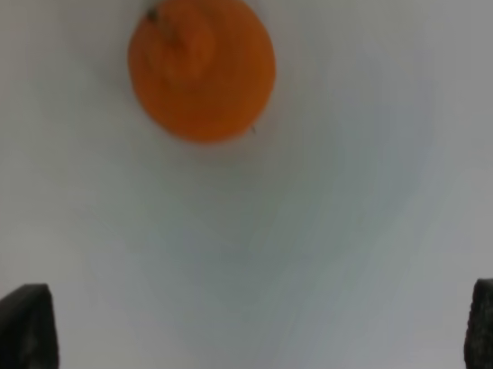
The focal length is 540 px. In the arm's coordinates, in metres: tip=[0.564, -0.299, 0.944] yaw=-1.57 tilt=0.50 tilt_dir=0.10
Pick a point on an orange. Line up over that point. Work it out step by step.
Orange: pixel (201, 54)
Spot straight below the gripper: (265, 272)
Error right in the picture ~ -0.029 m
Error up in the picture ~ 0.108 m
Picture right, in the arm's axes = (cos(yaw), sin(yaw)) = (cos(-1.57), sin(-1.57)) = (0.001, -1.000)
Picture up, in the arm's axes = (-sin(yaw), cos(yaw)) = (1.000, 0.001)
Move = error right * picture right + error up * picture up = -0.029 * (0.001, -1.000) + 0.108 * (1.000, 0.001) = (0.108, 0.029) m
New position = tip + move = (0.564, -0.299) + (0.108, 0.029) = (0.672, -0.270) m
Length of the move = sqrt(0.108**2 + 0.029**2) = 0.112 m
Already lined up (within 0.02 m)? 0.112 >= 0.02, so no
